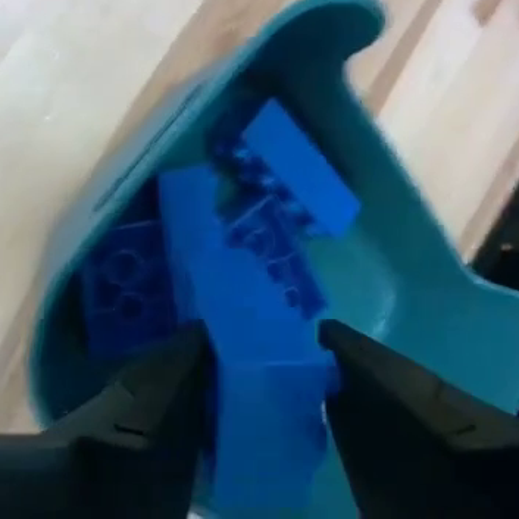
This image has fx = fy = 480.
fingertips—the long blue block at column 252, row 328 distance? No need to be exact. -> Distance is 0.02 metres.
